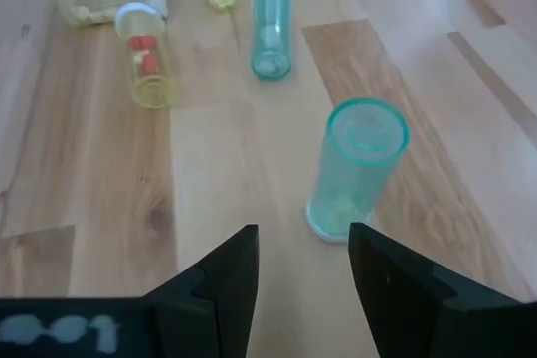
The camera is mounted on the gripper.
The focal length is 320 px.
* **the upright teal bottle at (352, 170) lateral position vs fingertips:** right by 1.2 centimeters
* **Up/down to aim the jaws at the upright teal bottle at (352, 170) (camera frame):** up
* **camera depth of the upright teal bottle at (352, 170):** 9.4 centimeters
